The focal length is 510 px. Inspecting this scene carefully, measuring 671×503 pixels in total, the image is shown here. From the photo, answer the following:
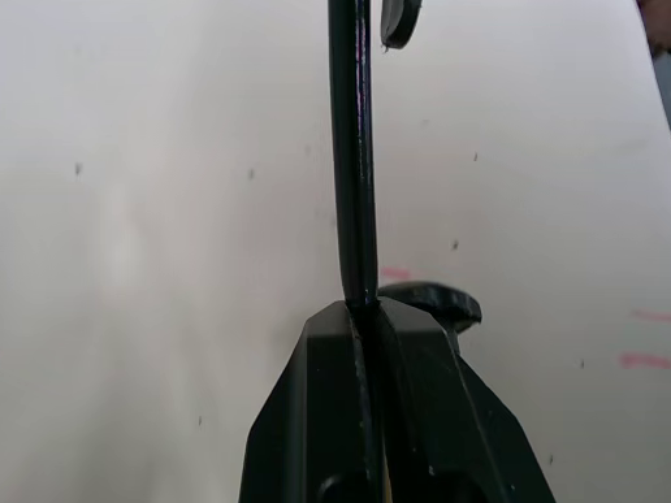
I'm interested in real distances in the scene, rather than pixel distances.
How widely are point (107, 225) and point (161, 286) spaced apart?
0.124 ft

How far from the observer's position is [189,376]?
17.8cm

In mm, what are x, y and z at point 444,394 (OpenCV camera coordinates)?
(14, 18, 66)

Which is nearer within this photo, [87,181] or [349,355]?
[349,355]

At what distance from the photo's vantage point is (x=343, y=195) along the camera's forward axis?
0.304 feet

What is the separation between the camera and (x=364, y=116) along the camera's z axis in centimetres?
9.0

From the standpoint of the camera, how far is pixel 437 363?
0.070m

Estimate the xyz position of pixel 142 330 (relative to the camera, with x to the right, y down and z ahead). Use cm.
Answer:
(-7.2, 2.9, 18.5)

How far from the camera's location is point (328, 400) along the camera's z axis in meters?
0.063

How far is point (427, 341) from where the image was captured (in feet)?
0.243

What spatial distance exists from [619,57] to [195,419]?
0.287 meters

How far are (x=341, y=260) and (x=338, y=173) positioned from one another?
1.6cm

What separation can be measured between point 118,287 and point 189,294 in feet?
0.090

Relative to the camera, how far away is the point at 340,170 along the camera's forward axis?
92 mm

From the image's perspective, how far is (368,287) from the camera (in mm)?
94

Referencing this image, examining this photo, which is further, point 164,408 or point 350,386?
point 164,408

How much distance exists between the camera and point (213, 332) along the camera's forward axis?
187mm

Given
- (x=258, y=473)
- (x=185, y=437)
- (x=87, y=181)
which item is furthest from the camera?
(x=87, y=181)

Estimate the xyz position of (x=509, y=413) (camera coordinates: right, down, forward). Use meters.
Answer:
(0.022, 0.021, 0.066)

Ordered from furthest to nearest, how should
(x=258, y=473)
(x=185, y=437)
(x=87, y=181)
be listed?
1. (x=87, y=181)
2. (x=185, y=437)
3. (x=258, y=473)

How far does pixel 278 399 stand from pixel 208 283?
13.5 cm

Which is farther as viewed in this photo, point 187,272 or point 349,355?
point 187,272

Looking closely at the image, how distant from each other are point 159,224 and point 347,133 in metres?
0.140
